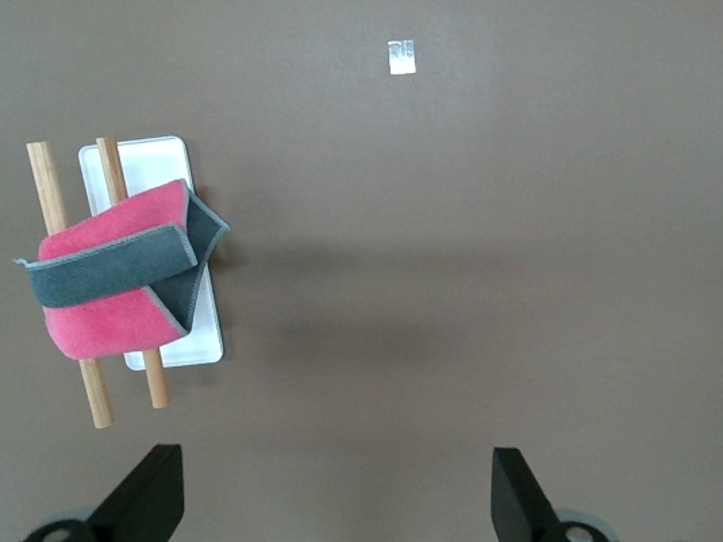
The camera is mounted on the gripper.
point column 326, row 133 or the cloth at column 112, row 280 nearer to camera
The cloth at column 112, row 280.
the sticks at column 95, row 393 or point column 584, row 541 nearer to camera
Point column 584, row 541.
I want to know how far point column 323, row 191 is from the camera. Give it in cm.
Approximately 53.5 centimeters.
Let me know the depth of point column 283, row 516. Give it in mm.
Approximately 631 millimeters.
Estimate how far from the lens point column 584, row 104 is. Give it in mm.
Approximately 508 millimeters.
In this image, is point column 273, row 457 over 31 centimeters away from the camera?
Yes.
